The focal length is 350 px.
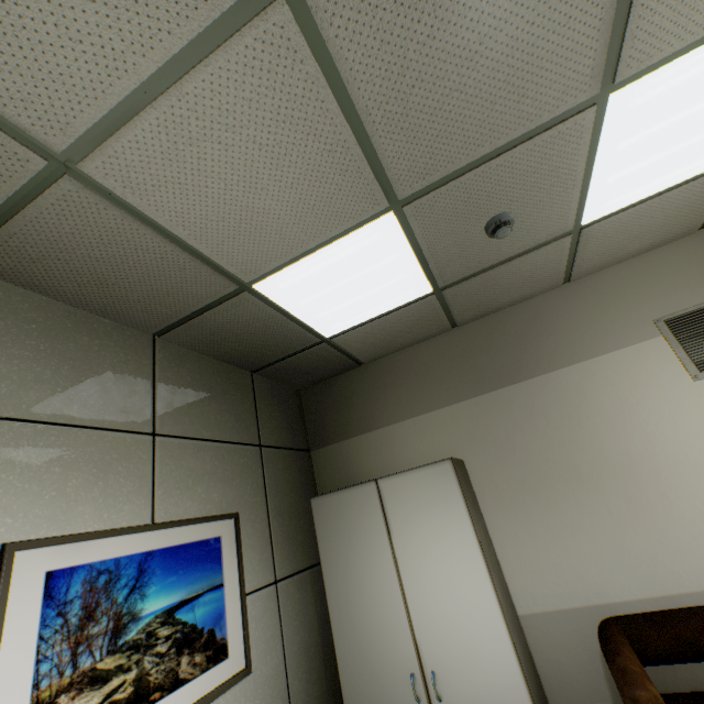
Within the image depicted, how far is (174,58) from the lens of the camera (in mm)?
1114

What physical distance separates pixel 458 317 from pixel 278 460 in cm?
206

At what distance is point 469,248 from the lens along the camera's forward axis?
2.31 m

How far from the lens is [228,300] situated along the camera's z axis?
224 centimetres

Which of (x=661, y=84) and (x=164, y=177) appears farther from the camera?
(x=661, y=84)

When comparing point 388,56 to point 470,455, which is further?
point 470,455

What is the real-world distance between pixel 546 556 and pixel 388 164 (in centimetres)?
286

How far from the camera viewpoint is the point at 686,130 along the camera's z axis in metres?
1.83

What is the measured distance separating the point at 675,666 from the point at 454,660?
1.37m

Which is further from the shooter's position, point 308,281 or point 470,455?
point 470,455

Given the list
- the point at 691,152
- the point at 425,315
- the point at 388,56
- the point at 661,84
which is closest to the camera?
the point at 388,56

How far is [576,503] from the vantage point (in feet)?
8.58

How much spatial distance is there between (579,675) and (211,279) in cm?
348

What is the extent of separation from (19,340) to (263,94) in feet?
5.23

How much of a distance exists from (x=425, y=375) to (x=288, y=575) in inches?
80.0

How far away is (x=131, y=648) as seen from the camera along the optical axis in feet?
5.29

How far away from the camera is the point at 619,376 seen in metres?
2.73

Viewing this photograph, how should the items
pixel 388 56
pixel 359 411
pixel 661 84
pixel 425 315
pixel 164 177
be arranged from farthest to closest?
1. pixel 359 411
2. pixel 425 315
3. pixel 661 84
4. pixel 164 177
5. pixel 388 56

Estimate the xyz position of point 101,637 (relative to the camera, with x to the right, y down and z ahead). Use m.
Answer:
(-1.09, 1.24, 1.53)

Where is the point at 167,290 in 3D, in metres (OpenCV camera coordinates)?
(-1.07, -0.35, 2.04)

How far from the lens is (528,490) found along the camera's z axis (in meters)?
2.77

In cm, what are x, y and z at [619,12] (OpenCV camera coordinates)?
(97, -124, 128)

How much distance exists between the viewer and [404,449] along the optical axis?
3.27m
